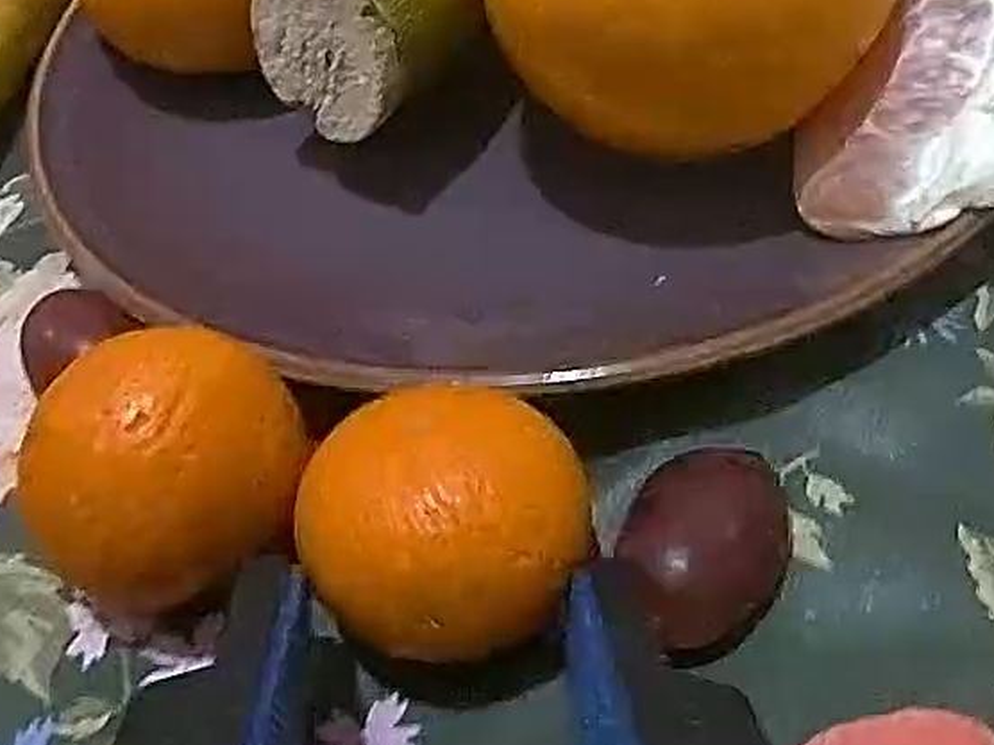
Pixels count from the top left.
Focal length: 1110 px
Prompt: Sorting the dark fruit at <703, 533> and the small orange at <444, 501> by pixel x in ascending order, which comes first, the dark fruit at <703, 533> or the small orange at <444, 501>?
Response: The small orange

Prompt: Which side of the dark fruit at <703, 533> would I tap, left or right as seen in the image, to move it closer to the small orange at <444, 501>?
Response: Right

